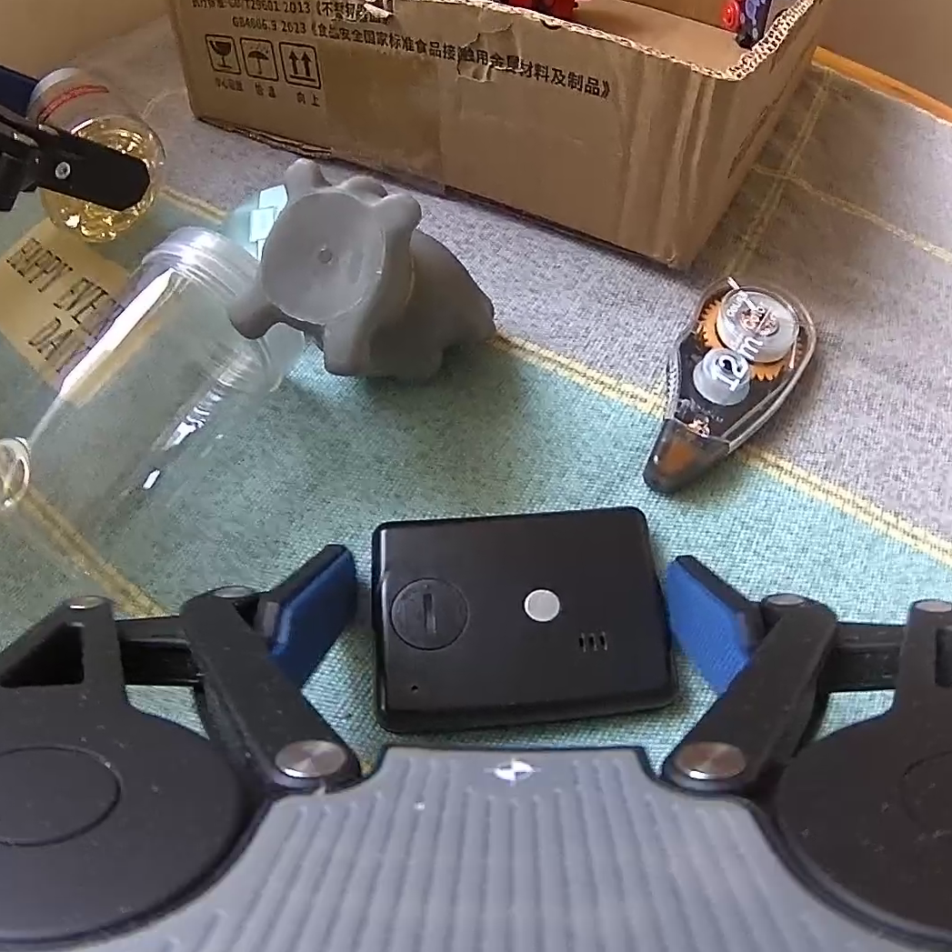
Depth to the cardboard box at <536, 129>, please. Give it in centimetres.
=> 20.3 cm
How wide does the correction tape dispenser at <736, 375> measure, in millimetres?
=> 33 mm
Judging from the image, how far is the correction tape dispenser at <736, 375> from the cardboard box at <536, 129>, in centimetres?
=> 9.8 cm
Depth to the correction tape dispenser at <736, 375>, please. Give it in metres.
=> 0.185 m
